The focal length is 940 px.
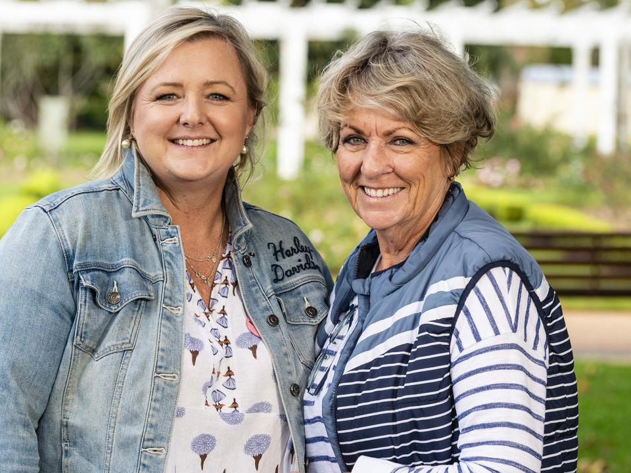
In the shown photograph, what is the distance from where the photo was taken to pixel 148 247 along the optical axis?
2299mm

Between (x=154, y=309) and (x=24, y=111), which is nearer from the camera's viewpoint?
(x=154, y=309)

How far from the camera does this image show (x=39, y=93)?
2599 centimetres

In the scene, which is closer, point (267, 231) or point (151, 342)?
point (151, 342)

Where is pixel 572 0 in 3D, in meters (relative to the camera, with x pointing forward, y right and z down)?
(24.27, 6.64, -6.12)

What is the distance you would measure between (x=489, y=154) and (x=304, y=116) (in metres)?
4.71

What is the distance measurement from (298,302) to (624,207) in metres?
10.4

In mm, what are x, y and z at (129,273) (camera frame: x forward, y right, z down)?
(2219, -441, 88)

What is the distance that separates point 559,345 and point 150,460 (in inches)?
38.1

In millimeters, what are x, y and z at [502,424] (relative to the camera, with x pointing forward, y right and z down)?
(1893, 377, 379)

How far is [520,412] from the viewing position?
6.20 feet

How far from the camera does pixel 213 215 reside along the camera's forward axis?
257cm

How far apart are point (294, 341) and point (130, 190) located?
60 cm

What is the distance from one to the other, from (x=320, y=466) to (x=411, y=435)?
0.37m

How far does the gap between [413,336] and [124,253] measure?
2.34 feet

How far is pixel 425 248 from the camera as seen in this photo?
2164mm

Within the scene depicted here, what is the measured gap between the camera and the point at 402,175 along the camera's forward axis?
2226mm

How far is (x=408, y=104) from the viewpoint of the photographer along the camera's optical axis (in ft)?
7.04

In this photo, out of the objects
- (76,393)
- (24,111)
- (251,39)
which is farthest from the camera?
(24,111)

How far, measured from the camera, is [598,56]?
3736 centimetres

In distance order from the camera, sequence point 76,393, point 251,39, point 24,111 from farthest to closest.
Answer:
point 24,111, point 251,39, point 76,393

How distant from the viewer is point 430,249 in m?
2.16
